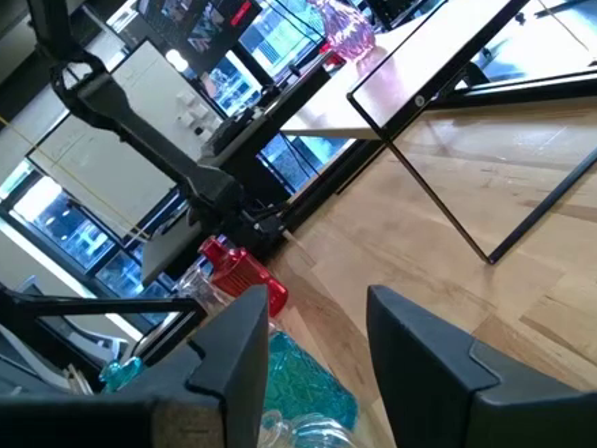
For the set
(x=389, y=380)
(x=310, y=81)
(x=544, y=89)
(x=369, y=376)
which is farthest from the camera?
(x=310, y=81)

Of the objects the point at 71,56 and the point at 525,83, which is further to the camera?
the point at 71,56

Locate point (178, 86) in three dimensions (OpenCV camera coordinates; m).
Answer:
(-0.879, -1.007, 3.216)

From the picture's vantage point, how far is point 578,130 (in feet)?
1.360

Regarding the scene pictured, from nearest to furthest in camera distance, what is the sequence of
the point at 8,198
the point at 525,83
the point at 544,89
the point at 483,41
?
the point at 483,41
the point at 544,89
the point at 525,83
the point at 8,198

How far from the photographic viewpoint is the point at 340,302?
48.7 centimetres

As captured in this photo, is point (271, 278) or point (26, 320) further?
point (26, 320)

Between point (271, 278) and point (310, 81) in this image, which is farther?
point (310, 81)

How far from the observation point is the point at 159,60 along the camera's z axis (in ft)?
10.402

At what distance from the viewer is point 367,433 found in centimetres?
32.2

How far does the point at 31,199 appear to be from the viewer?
131.25 inches

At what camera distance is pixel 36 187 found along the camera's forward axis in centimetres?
331.8

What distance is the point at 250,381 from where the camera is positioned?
6.9 cm

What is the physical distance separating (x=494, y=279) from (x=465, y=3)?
25.1cm

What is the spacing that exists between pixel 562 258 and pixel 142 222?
3385 millimetres

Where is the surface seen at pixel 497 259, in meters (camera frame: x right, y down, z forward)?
(0.160, 0.029, 0.363)

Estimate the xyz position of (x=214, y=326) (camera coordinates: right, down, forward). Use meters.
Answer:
(-0.015, 0.018, 0.079)

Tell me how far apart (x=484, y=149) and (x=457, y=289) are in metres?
0.215

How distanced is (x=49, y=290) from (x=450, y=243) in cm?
362.4

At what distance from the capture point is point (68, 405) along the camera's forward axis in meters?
0.034

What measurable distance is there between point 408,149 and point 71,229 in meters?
3.366

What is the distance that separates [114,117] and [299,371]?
0.535 m

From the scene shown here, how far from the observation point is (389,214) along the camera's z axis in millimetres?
563
